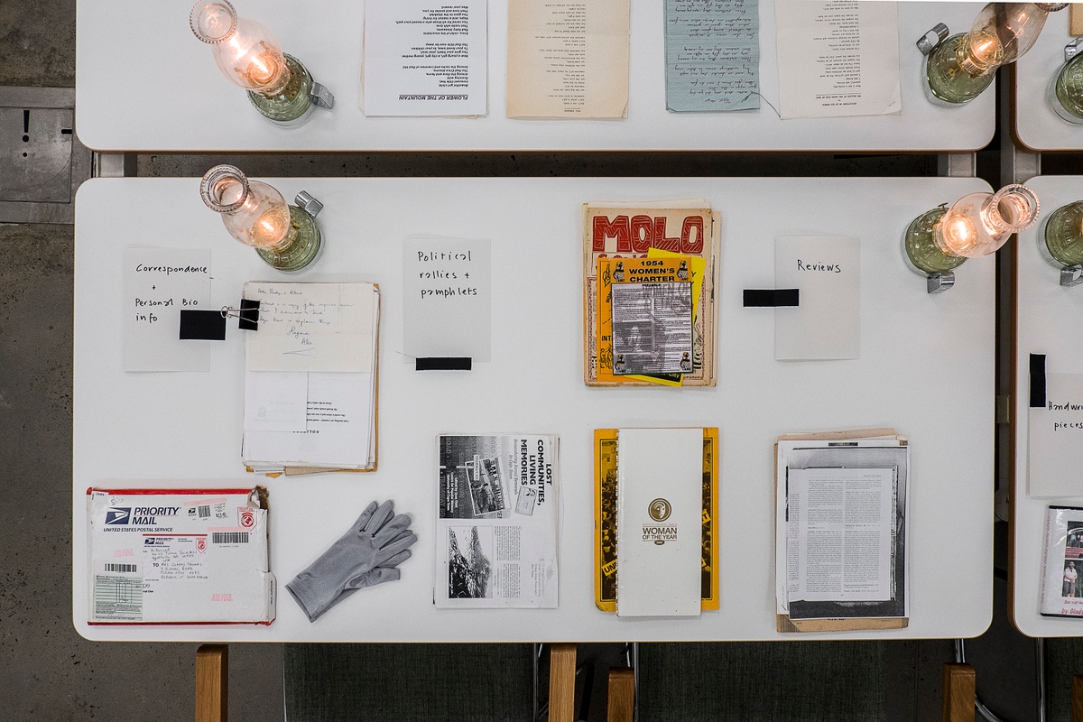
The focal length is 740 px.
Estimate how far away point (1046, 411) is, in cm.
125.0
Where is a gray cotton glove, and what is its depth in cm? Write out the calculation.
Location: (356, 560)
Opposite edges: (299, 604), (408, 517)
Size in pixels = sqrt((408 - 299)^2 + (604 - 517)^2) = 139 px
Real size: about 23.9 cm
Distance = focal length * real size / size in pixels = 740 * 23.9 / 139 = 127.2 cm
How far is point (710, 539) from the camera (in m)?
1.269
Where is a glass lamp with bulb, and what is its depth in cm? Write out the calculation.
Location: (966, 231)
Opposite edges: (909, 261), (1035, 195)
Size in pixels = sqrt((1035 - 909)^2 + (261 - 195)^2) = 142 px
Real size: about 22.6 cm
Distance = focal length * real size / size in pixels = 740 * 22.6 / 142 = 117.8 cm
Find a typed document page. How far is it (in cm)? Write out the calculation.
Location: (839, 533)
Opposite edges: (835, 600), (844, 468)
Size in pixels = sqrt((844 - 835)^2 + (600 - 468)^2) = 132 px
Real size: about 22.3 cm
Distance = focal length * real size / size in pixels = 740 * 22.3 / 132 = 125.0 cm
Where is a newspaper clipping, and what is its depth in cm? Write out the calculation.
Location: (496, 521)
Opposite edges: (494, 606), (503, 434)
Size in pixels = sqrt((503 - 494)^2 + (606 - 434)^2) = 172 px
Real size: about 29.2 cm
Distance = focal length * real size / size in pixels = 740 * 29.2 / 172 = 125.6 cm
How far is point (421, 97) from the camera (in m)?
1.257
